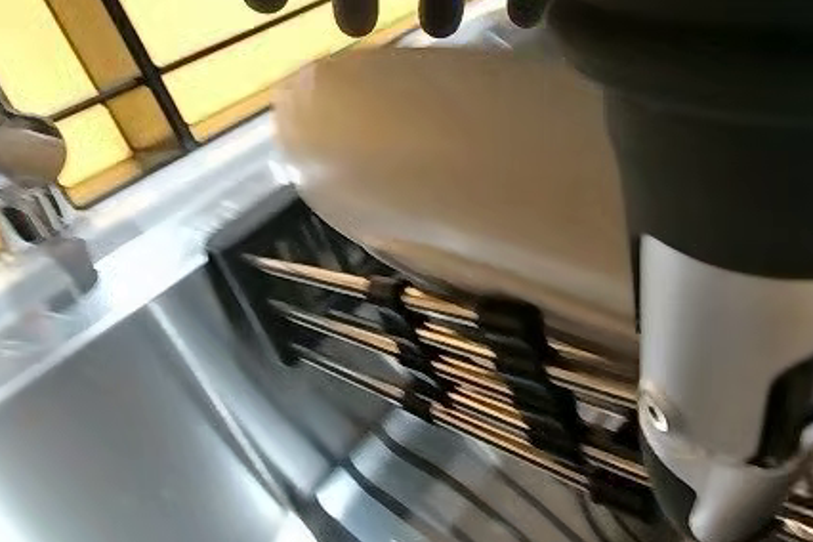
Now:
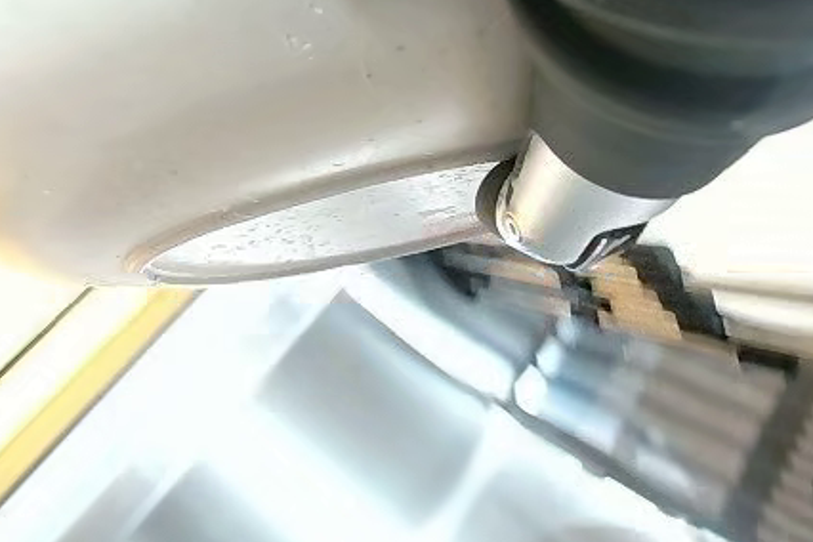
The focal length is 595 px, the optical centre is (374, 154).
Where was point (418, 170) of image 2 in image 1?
moved
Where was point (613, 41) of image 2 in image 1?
on the gripper
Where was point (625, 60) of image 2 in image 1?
on the gripper
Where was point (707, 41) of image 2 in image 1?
on the gripper
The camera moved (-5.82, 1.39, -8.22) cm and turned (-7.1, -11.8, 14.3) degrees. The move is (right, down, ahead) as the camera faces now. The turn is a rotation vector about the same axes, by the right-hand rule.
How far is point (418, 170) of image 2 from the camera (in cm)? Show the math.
Same point in image 1: it moved, so can't triangulate
Estimated depth ≈ 10.7 cm
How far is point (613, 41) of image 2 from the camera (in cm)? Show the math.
Same point in image 1: it moves with the camera, so can't triangulate
Estimated depth ≈ 7.2 cm
